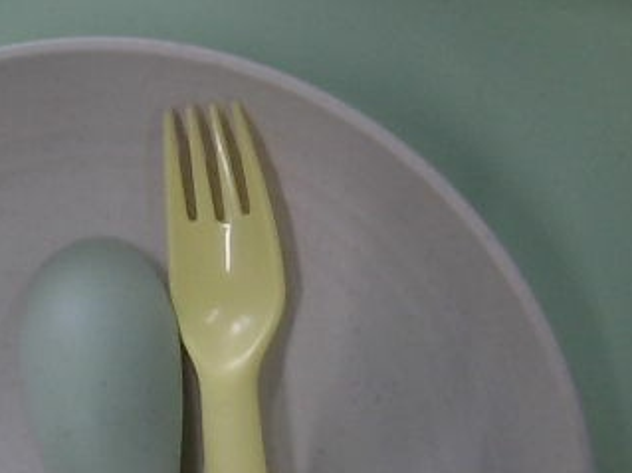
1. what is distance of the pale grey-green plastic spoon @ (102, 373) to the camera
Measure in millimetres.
about 187 mm
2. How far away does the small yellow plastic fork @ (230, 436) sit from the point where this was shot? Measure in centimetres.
about 19 cm
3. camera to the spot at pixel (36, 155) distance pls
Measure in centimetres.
about 20 cm
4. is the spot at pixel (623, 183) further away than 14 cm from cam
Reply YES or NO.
YES
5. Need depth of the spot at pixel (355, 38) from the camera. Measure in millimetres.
about 211 mm
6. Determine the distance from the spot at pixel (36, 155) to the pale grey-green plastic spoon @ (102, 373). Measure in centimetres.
about 5 cm
